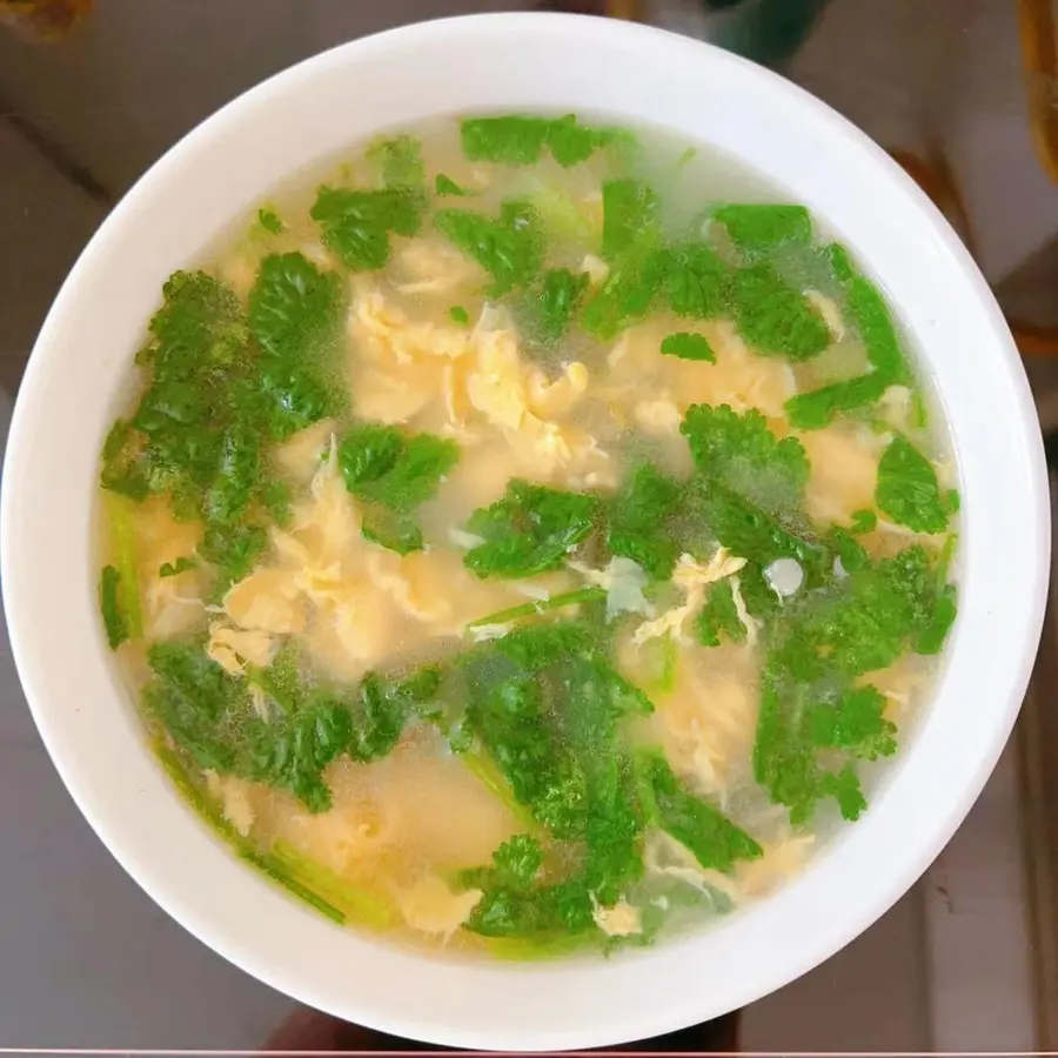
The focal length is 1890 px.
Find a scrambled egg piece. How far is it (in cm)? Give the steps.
Pixel: (474, 389)
Endpoints: (349, 326), (613, 469)
Span in the image = √((613 − 349)² + (469 − 326)²) = 300 px
Real span ≈ 5.0 cm
Distance from the camera = focal length × real span ÷ span in the image = 1890 × 5.0 ÷ 300 = 31.5 cm
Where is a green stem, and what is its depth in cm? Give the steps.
Pixel: (236, 838)
Endpoints: (154, 751), (342, 923)
Span in the image = √((342 − 154)² + (923 − 751)²) = 255 px
Real span ≈ 4.1 cm
Distance from the camera = focal length × real span ÷ span in the image = 1890 × 4.1 ÷ 255 = 30.4 cm
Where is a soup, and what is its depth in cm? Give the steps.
Pixel: (528, 538)
Endpoints: (105, 527), (951, 550)
Span in the image = √((951 − 105)² + (550 − 527)²) = 846 px
Real span ≈ 14.0 cm
Distance from the camera = focal length × real span ÷ span in the image = 1890 × 14.0 ÷ 846 = 31.3 cm
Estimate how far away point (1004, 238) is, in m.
0.33
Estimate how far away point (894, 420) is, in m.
0.32
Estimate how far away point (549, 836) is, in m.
0.31
